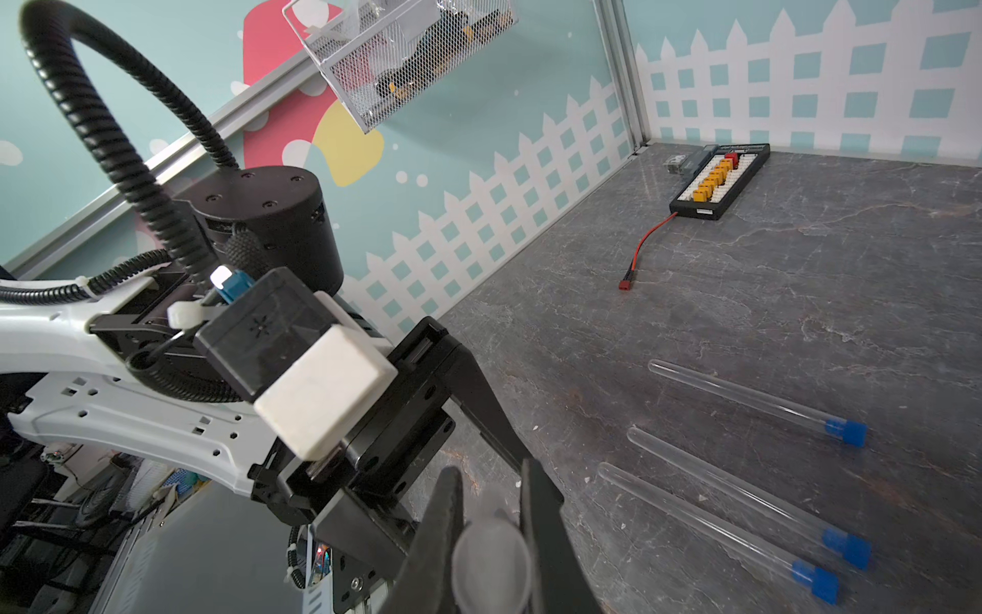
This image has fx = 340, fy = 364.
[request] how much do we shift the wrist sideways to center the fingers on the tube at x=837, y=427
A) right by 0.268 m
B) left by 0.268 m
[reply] A) right by 0.268 m
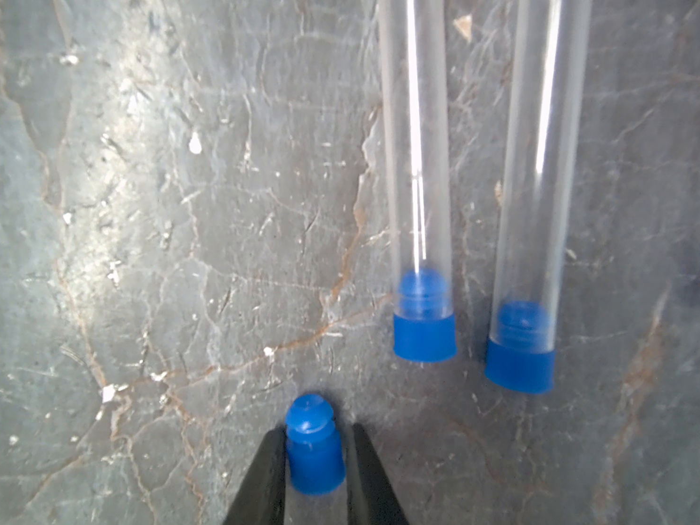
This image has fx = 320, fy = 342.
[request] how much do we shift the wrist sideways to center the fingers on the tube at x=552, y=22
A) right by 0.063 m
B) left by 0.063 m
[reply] A) right by 0.063 m
